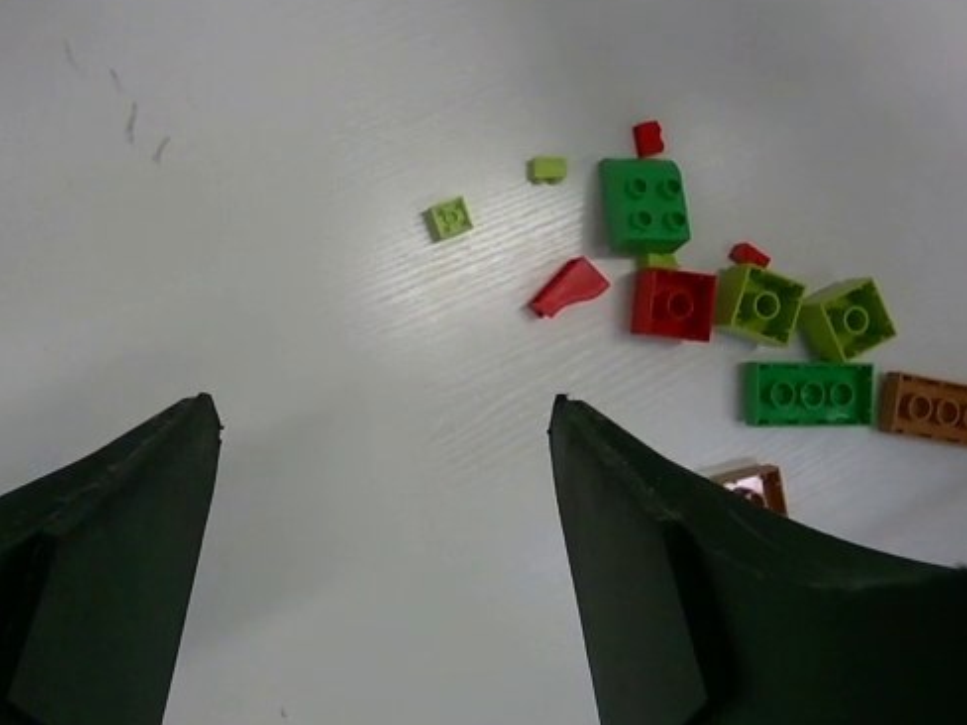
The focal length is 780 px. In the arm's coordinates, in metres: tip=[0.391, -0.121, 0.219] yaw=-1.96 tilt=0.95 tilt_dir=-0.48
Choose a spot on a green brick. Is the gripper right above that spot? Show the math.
Green brick: at (785, 393)
Where the gripper would land: (342, 396)
Error right in the image ≈ 0.217 m
Error up in the image ≈ -0.001 m
Image right, in the arm's axes = (cos(yaw), sin(yaw)) = (cos(-1.96), sin(-1.96)) = (-0.379, -0.925)
Image up, in the arm's axes = (-sin(yaw), cos(yaw)) = (0.925, -0.379)
Move = error right × image right + error up × image up = 0.217 × (-0.379, -0.925) + (-0.001) × (0.925, -0.379) = (-0.083, -0.200) m
Goal = tip + move = (0.391, -0.121) + (-0.083, -0.200) = (0.308, -0.321) m
Length of the move = √((-0.083)² + (-0.200)²) = 0.217 m
Lined up (within 0.02 m)? 0.217 ≥ 0.02, so no
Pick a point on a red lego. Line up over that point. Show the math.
Red lego: at (674, 304)
Where the gripper would land: (342, 396)
Error right in the image ≈ 0.156 m
Error up in the image ≈ 0.042 m
Image right, in the arm's axes = (cos(yaw), sin(yaw)) = (cos(-1.96), sin(-1.96)) = (-0.379, -0.925)
Image up, in the arm's axes = (-sin(yaw), cos(yaw)) = (0.925, -0.379)
Move = error right × image right + error up × image up = 0.156 × (-0.379, -0.925) + 0.042 × (0.925, -0.379) = (-0.020, -0.160) m
Goal = tip + move = (0.391, -0.121) + (-0.020, -0.160) = (0.371, -0.281) m
Length of the move = √((-0.020)² + (-0.160)²) = 0.161 m
Lined up before moving (within 0.02 m)? 0.161 ≥ 0.02, so no
